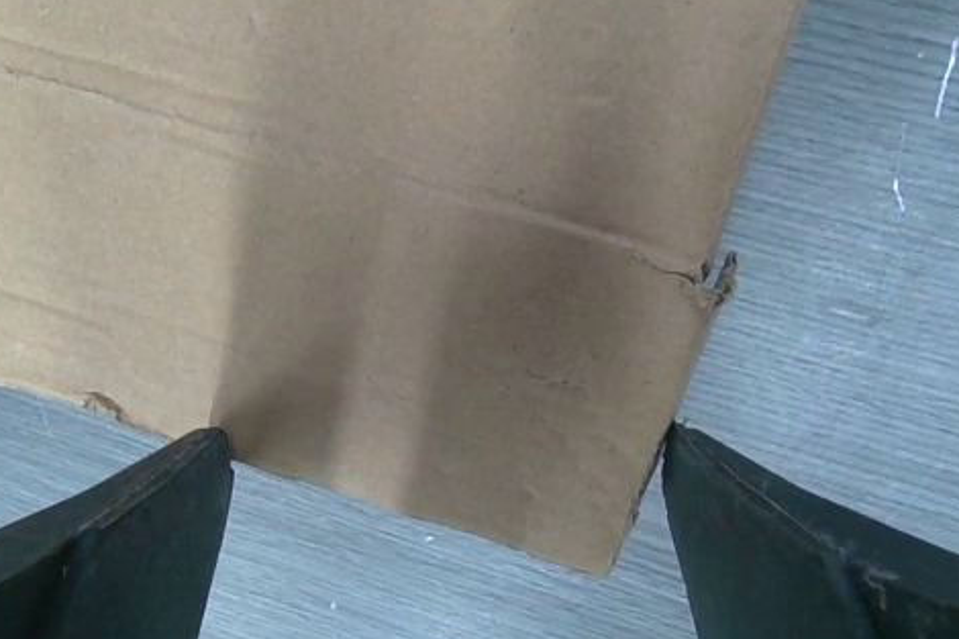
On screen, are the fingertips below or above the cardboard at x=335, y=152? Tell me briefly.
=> In the shot, the fingertips are below the cardboard at x=335, y=152.
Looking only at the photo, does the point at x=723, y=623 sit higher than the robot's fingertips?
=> No.
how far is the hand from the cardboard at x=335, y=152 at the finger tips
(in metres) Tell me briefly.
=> Around 0.055 meters to the cardboard at x=335, y=152.
